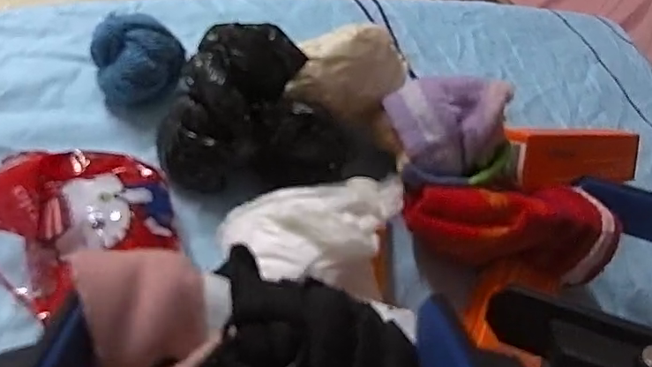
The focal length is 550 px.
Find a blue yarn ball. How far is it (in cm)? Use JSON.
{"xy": [138, 54], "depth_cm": 19.4}
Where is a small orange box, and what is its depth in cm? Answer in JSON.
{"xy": [544, 153], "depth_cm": 18.9}
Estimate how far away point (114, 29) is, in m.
0.197
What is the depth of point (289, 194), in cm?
16.3
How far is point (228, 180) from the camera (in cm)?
18.2
